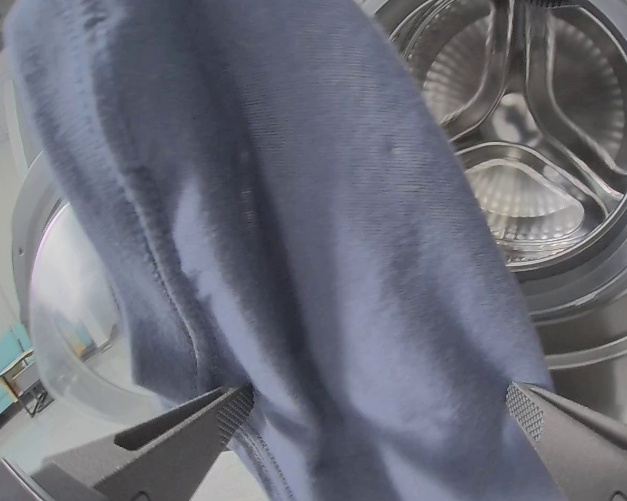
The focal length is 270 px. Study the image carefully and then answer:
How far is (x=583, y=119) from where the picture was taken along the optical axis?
0.26m

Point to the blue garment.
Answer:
[290, 243]

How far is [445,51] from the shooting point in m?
0.36

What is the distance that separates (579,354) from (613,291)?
7.9cm

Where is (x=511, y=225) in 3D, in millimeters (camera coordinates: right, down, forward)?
(349, -45, 406)

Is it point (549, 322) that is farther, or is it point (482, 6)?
point (482, 6)

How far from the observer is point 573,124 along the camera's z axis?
273mm

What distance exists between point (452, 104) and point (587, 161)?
25.2 centimetres

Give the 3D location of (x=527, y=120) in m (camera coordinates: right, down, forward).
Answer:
(0.332, -0.214, 0.324)

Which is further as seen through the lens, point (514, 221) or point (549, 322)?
point (514, 221)

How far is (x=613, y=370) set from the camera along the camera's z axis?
0.469ft

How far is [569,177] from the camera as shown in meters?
0.31

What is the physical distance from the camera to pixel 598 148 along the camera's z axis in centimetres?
26.1

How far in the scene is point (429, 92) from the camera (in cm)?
42.4

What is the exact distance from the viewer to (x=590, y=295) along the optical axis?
0.15 metres

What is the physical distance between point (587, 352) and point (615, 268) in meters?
0.09

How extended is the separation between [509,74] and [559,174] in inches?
7.36

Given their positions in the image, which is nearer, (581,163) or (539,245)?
(581,163)
